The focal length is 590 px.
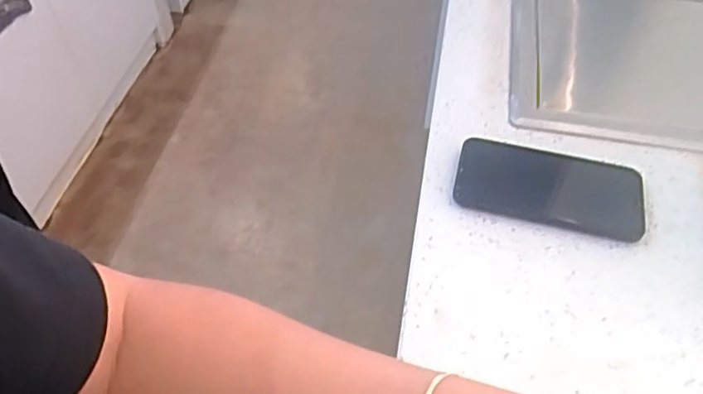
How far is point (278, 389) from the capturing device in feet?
0.821

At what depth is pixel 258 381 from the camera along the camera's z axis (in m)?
0.253

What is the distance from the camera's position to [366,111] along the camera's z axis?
163.3 centimetres

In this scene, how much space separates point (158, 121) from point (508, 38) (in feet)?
3.913

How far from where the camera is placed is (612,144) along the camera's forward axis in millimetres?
554

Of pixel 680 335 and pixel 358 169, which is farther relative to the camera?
pixel 358 169

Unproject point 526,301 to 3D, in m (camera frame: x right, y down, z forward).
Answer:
(0.134, 0.081, 0.455)

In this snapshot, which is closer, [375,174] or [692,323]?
[692,323]

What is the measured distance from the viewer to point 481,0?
0.710 metres

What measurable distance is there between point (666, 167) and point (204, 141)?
50.07 inches

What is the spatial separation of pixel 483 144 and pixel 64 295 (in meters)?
0.400

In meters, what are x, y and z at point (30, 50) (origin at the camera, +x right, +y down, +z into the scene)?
(-0.761, -0.347, 1.404)

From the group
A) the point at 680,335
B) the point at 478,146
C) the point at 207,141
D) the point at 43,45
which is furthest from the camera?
the point at 207,141

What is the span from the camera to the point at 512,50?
0.636 metres

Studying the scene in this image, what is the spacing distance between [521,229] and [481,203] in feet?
0.130

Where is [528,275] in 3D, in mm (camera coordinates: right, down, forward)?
(140, 62, 467)

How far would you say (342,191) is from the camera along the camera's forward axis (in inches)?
58.00

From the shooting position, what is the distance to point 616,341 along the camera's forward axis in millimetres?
436

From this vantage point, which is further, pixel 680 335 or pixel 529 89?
pixel 529 89

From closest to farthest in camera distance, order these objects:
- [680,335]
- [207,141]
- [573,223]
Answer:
[680,335] < [573,223] < [207,141]

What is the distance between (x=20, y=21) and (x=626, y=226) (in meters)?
1.336

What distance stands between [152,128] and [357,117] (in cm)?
55.0

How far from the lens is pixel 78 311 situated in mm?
239
